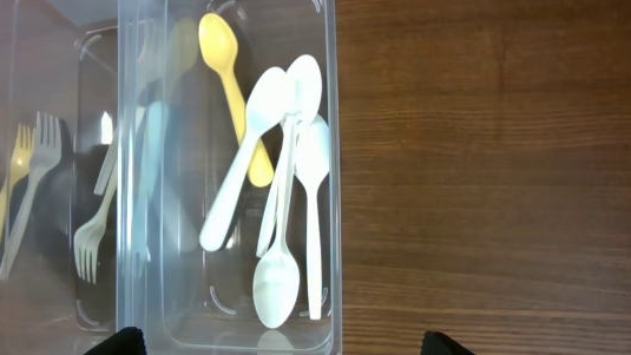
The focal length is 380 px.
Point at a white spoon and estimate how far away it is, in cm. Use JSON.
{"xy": [270, 98], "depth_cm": 30.7}
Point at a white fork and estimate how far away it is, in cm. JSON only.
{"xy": [47, 142], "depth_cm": 37.8}
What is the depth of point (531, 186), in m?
0.283
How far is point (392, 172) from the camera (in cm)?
30.6
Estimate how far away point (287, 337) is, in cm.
30.3
